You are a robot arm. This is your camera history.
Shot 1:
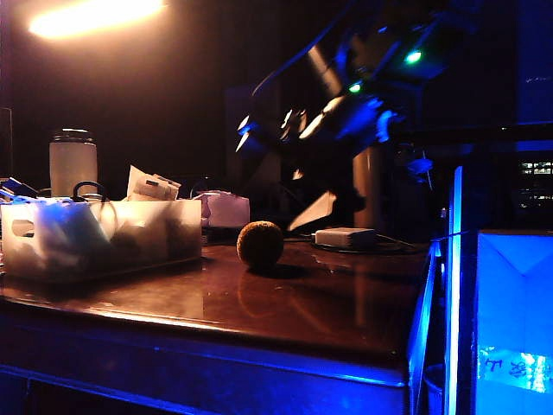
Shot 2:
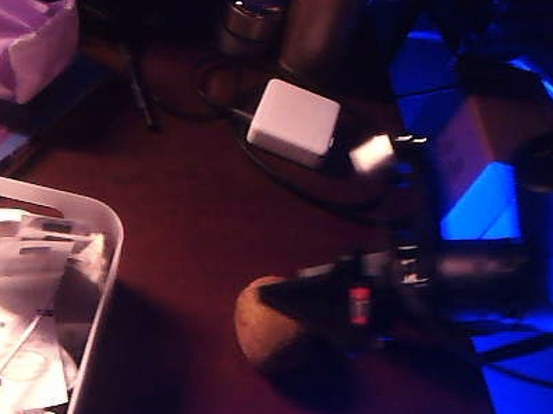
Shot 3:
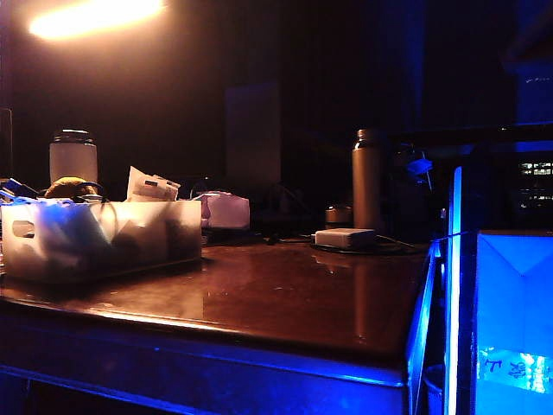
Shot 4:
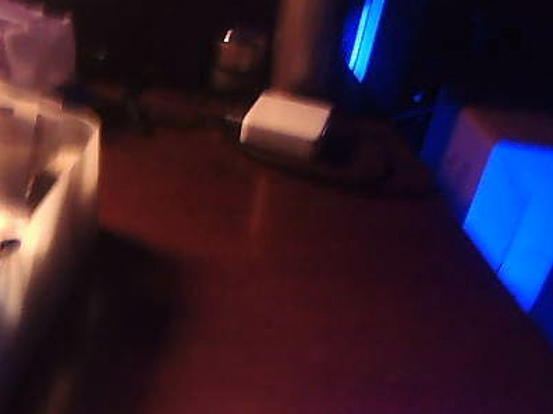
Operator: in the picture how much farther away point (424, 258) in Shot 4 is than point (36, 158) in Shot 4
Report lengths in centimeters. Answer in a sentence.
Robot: Taking point (36, 158) in Shot 4 as the reference, point (424, 258) in Shot 4 is farther away by 11.2 cm.
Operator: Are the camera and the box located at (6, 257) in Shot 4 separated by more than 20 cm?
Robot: Yes.
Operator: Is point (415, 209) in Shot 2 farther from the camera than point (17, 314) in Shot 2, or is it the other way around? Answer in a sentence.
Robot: Out of point (415, 209) in Shot 2 and point (17, 314) in Shot 2, the one further from the camera is point (415, 209) in Shot 2.
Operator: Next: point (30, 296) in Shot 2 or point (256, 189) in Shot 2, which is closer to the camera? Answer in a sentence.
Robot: Between point (30, 296) in Shot 2 and point (256, 189) in Shot 2, the one more in the foreground is point (30, 296) in Shot 2.
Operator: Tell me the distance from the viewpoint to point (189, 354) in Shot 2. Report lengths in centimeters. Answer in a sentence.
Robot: The distance between the lens and point (189, 354) in Shot 2 is 47.4 cm.
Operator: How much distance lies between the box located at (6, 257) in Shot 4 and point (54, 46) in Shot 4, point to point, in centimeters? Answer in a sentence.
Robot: The direct distance between the box located at (6, 257) in Shot 4 and point (54, 46) in Shot 4 works out to 34.9 cm.
